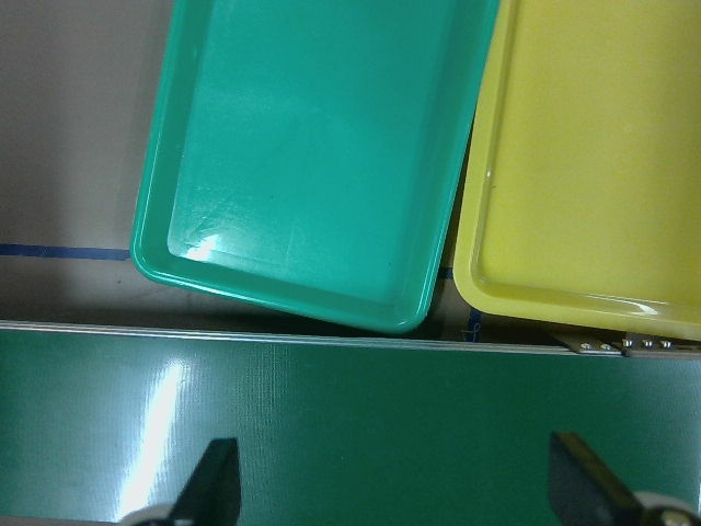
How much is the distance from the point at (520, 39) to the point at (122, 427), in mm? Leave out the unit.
439
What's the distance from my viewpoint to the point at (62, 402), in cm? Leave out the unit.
38.3
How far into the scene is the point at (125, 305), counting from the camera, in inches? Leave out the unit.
17.7
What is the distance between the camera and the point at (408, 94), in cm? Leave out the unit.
42.4
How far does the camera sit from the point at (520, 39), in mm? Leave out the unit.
417
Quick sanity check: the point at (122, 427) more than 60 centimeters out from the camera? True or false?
False
